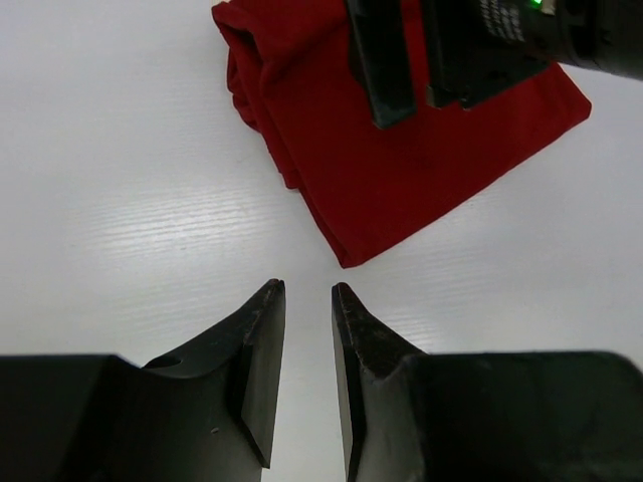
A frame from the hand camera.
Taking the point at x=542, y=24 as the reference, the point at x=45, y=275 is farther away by 169 mm.
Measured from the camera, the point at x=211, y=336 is 92 mm away.
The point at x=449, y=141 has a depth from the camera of 303 mm.
